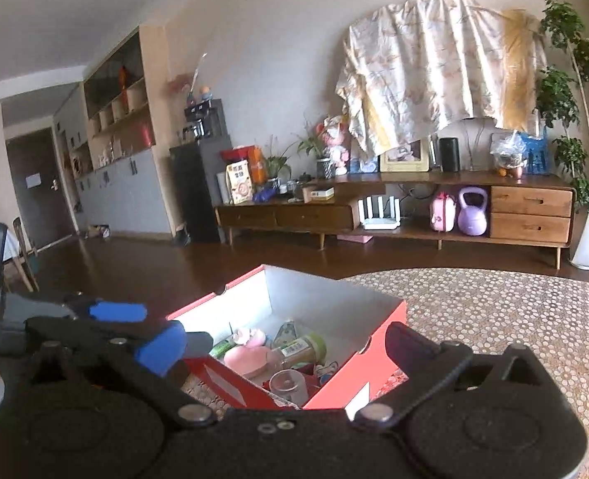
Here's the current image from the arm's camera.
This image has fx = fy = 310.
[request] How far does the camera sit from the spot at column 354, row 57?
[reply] 1.670 m.
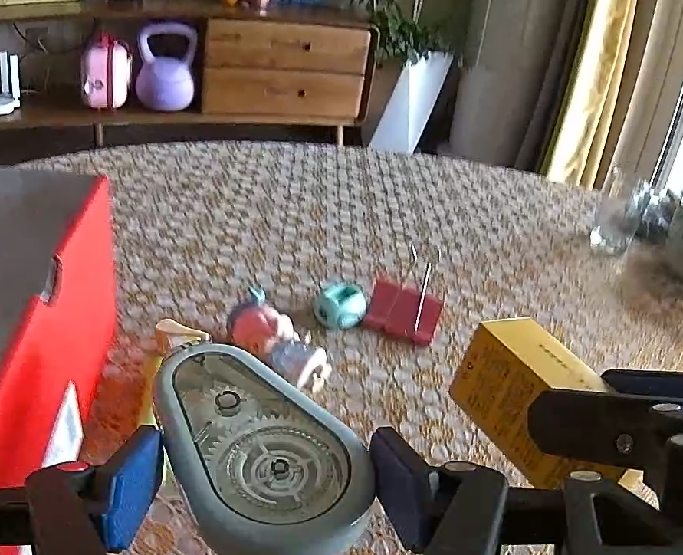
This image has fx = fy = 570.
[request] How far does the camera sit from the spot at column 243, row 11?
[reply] 1.547 m.
